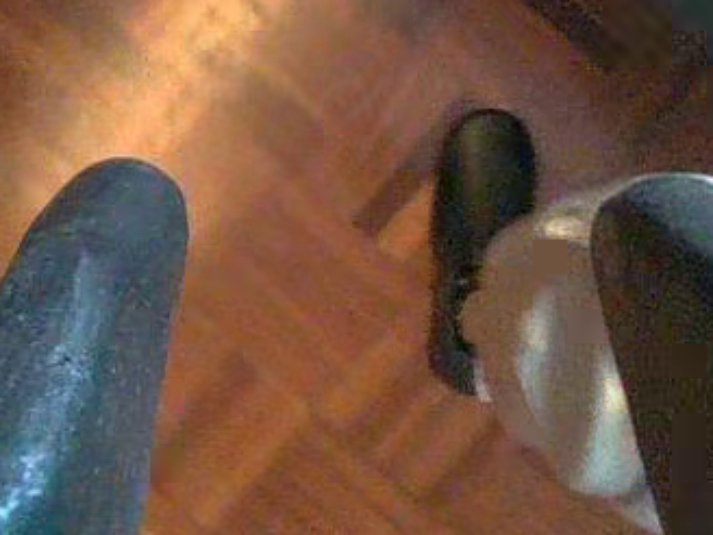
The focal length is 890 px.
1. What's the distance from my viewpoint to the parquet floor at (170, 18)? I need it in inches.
24.0 in
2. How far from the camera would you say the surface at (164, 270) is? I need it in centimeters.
8.8 cm
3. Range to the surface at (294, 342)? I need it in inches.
25.3 in
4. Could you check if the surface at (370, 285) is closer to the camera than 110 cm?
Yes
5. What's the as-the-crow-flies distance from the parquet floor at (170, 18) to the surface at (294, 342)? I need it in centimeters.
25.2 cm
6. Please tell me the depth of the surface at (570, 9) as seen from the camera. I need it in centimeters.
59.9 cm
